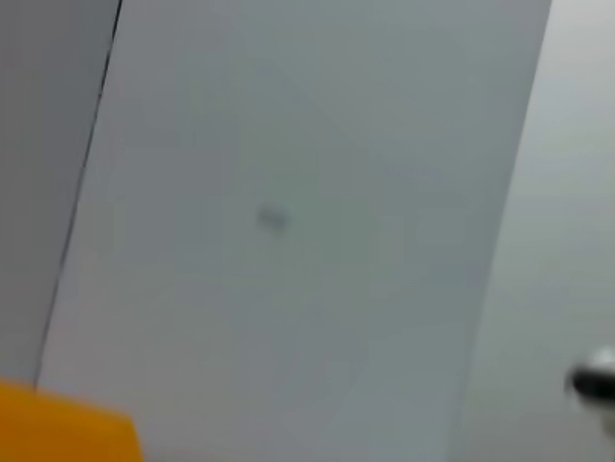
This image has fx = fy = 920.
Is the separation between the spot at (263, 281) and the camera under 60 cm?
no
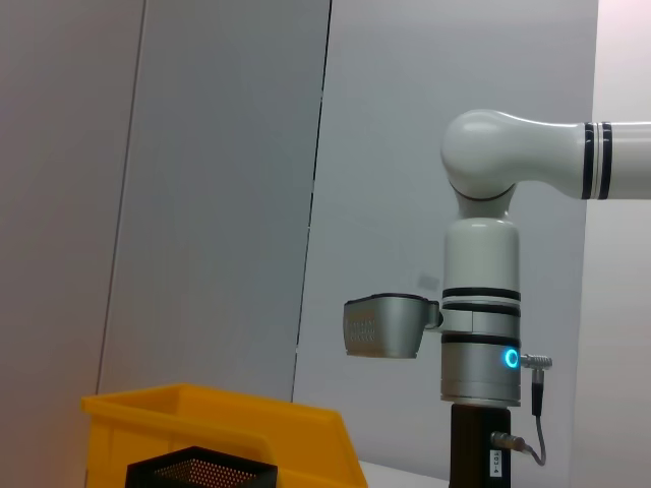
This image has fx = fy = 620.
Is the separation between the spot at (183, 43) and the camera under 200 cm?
yes
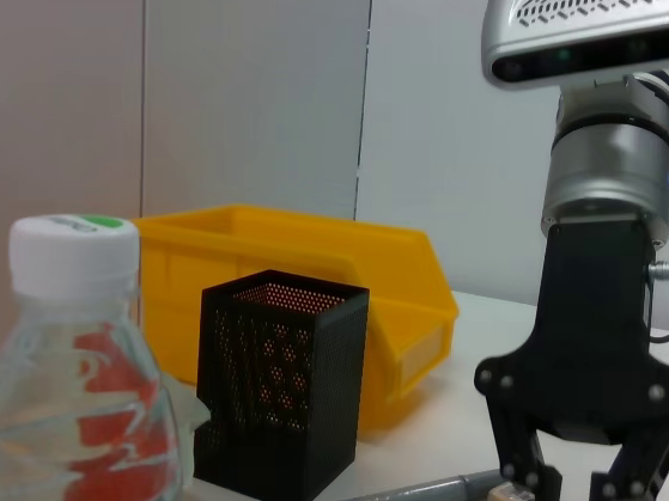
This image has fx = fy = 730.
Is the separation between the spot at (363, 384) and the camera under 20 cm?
no
